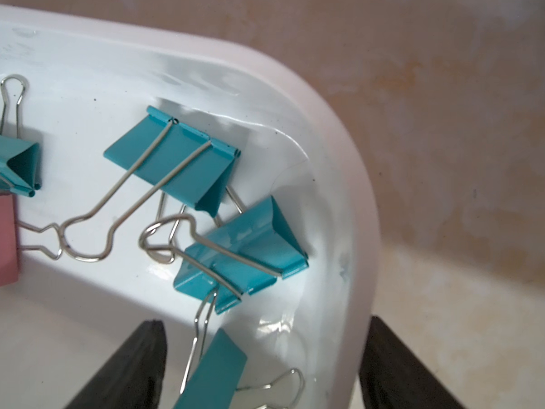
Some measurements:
Operator: left or right of the jaws: the teal binder clip at (1, 159)
Options: right | left
Robot: left
Operator: how far till the fingertips are even with the teal binder clip at (1, 159)
Options: 9.0 centimeters | 15.2 centimeters | 3.2 centimeters | 5.3 centimeters
Robot: 9.0 centimeters
Operator: wrist camera vertical offset from the tool axis to the teal binder clip at (1, 159)
Robot: Up: 1.8 centimeters
